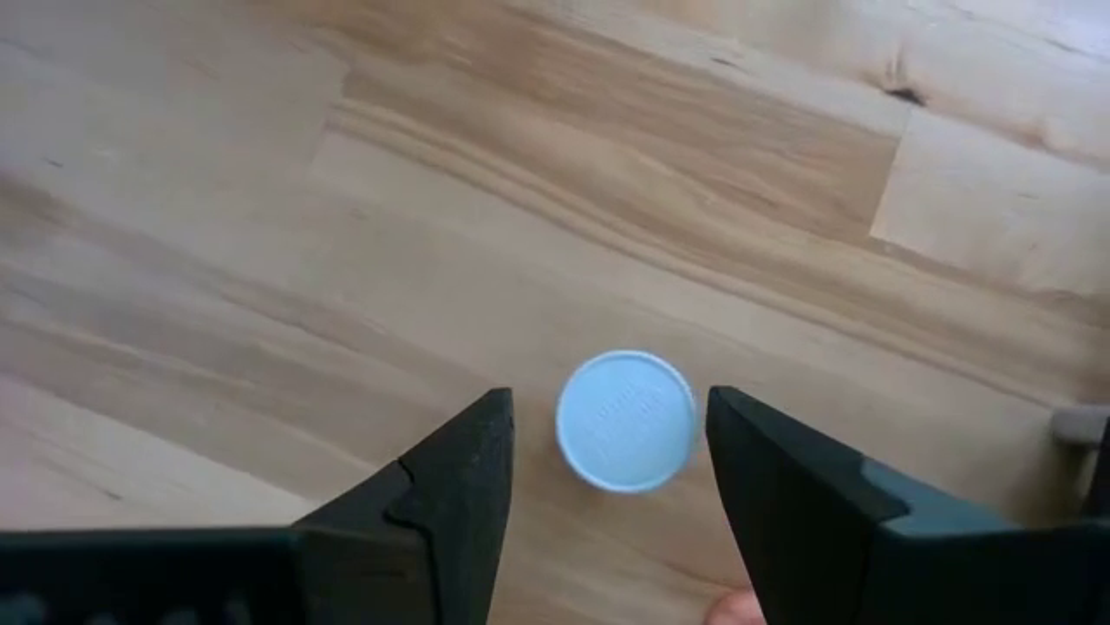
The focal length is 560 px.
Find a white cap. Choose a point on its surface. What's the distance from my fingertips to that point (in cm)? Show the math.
Where the fingertips would meet: pixel (620, 408), depth ~ 10.9 cm
White cap: pixel (626, 417), depth ~ 10.0 cm
Forward = object depth - fingertip depth = 10.0 - 10.9 = -0.9 cm
Right of the fingertips ~ 0.0 cm
Down from the fingertips ~ 0.0 cm
Total distance = sqrt(forward**2 + right**2 + down**2) = sqrt((-0.9)**2 + 0.0**2 + 0.0**2) = 0.9 cm
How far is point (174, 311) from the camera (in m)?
0.17
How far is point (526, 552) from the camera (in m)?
0.16
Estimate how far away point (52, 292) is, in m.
0.17
